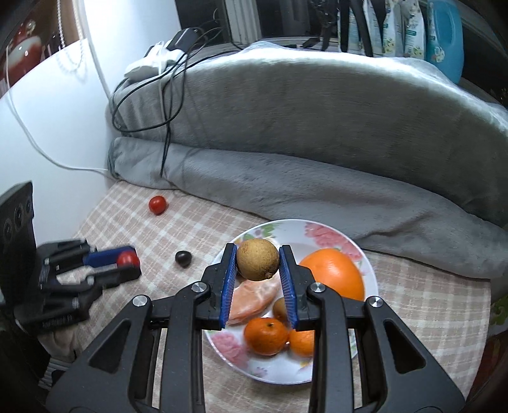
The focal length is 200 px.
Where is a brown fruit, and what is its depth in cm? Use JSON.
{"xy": [258, 260], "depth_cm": 10.6}
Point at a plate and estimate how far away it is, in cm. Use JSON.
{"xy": [333, 237], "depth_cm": 20.7}
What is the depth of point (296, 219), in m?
0.24
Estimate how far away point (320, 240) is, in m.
0.21
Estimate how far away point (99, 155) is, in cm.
37.4
